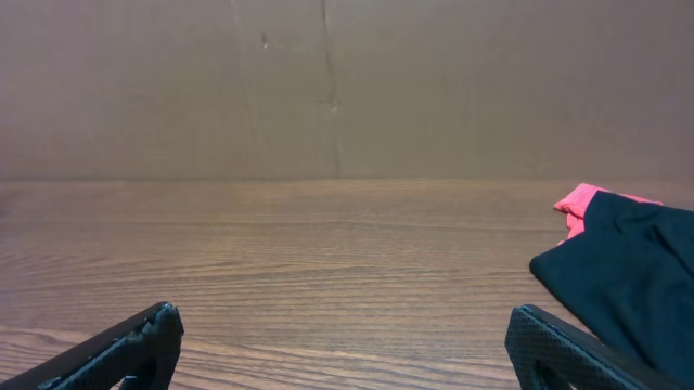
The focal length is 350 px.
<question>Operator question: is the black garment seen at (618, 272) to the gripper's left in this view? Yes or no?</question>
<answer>no</answer>
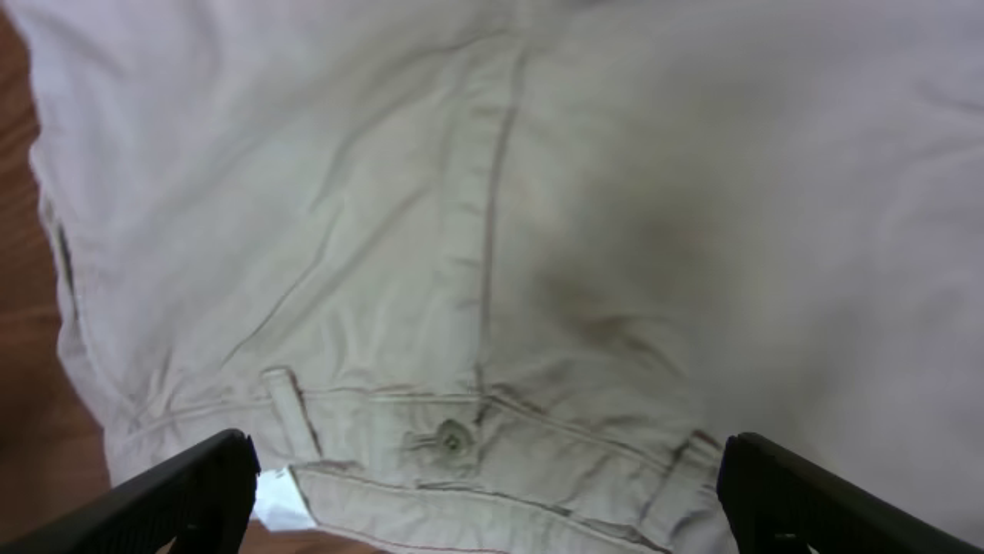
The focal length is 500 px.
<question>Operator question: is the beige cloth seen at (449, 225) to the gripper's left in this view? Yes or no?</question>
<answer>yes</answer>
